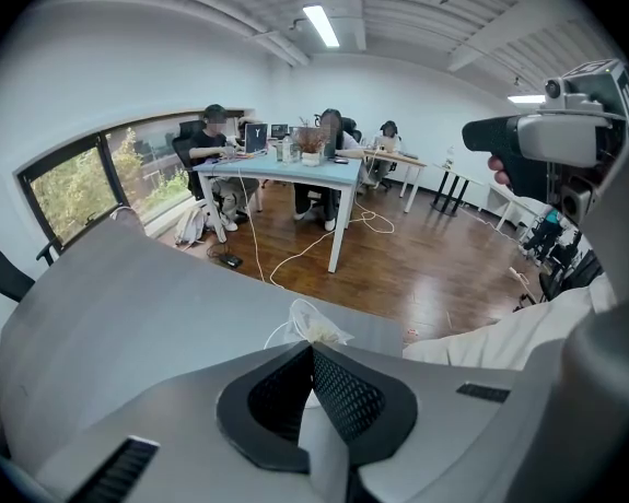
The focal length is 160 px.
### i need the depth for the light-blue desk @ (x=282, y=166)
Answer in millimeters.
932

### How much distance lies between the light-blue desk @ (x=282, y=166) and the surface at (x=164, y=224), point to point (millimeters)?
1671

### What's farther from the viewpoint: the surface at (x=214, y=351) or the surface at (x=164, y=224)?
surface at (x=164, y=224)

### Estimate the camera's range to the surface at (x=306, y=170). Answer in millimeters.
886

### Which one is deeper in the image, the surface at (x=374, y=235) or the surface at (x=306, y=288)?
surface at (x=374, y=235)

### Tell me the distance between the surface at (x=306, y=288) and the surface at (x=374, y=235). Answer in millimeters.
1042

